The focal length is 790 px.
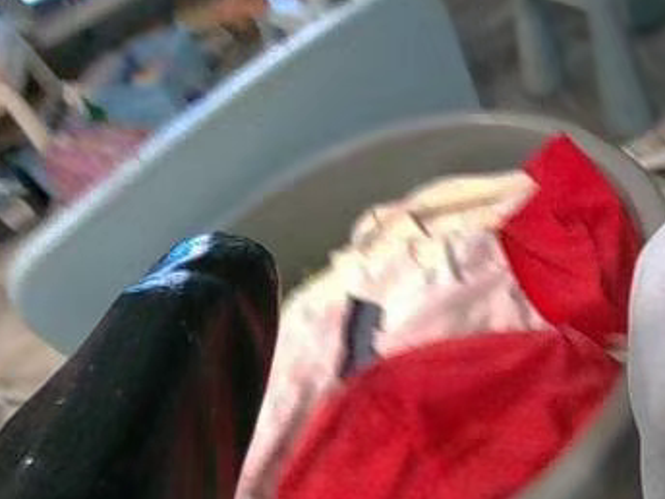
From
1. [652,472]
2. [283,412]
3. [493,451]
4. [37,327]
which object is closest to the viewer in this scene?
[652,472]

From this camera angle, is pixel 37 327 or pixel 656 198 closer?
pixel 656 198

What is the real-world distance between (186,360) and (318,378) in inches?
13.83

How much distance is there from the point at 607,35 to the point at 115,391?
1.347m

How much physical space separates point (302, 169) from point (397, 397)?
230mm

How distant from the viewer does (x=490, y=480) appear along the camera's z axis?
332mm

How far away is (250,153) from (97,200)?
10.9cm

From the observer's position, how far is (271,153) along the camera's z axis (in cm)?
58.1

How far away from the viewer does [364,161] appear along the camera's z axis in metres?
0.556

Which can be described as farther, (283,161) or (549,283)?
(283,161)

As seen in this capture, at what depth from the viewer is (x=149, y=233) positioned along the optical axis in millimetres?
555

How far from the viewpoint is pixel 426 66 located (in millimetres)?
620

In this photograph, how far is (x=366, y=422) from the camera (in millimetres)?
381

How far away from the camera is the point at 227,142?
566 millimetres

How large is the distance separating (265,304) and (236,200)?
1.589ft

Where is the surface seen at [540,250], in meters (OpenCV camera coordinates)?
(0.114, 0.001, 0.418)

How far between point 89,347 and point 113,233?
49.0cm

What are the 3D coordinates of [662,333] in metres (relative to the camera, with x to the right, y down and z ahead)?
(0.030, 0.008, 0.069)

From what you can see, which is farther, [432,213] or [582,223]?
[432,213]

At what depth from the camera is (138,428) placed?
65mm

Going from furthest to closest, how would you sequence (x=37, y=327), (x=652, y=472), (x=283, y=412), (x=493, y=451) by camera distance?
(x=37, y=327), (x=283, y=412), (x=493, y=451), (x=652, y=472)

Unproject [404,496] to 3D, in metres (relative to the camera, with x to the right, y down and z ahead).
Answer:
(0.033, 0.110, 0.348)

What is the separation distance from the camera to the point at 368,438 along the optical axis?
0.378m
